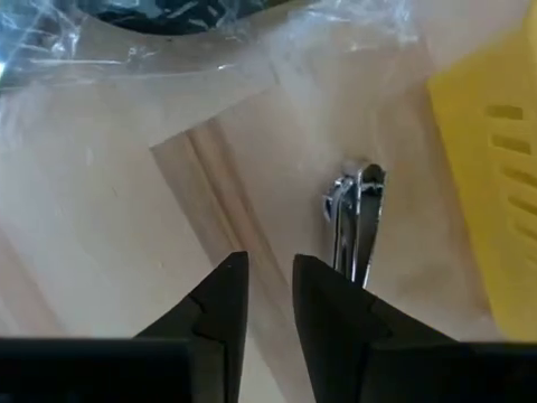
How far are you from the yellow tray at column 521, row 157? Measure from the fingertips. -> 2.6 inches
Say whether the arm needs to shift left or right to align with the small silvery clipper at column 359, row 218. -> right
How far away along the pointing direction is the small silvery clipper at column 359, row 218 from the gripper fingertips? -> 0.4 inches
wrist cam: the small silvery clipper at column 359, row 218 above or below the jaws' center line, how far -> up by 0.4 inches
